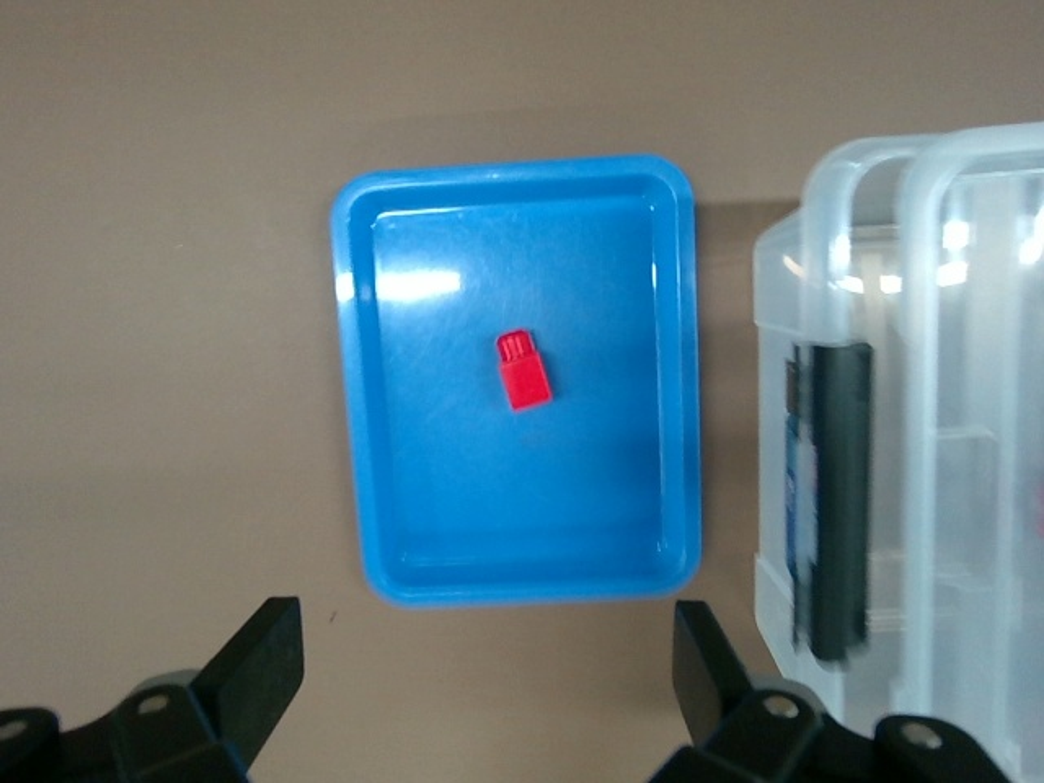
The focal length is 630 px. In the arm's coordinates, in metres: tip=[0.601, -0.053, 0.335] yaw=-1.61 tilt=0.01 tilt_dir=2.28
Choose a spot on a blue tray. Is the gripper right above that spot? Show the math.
Blue tray: pixel (563, 498)
Going straight down, the gripper lands at: (518, 435)
Gap right in the image ≈ 0.036 m
Gap up in the image ≈ -0.053 m
Image right, in the arm's axes = (cos(yaw), sin(yaw)) = (cos(-1.61), sin(-1.61)) = (-0.039, -0.999)
Image up, in the arm's axes = (-sin(yaw), cos(yaw)) = (0.999, -0.039)
Move = gap right · image right + gap up · image up = 0.036 · (-0.039, -0.999) + (-0.053) · (0.999, -0.039) = (-0.054, -0.034) m
Target = tip + move = (0.601, -0.053) + (-0.054, -0.034) = (0.547, -0.087) m
Distance to move = √((-0.054)² + (-0.034)²) = 0.064 m
Lined up (within 0.02 m)? 0.064 ≥ 0.02, so no
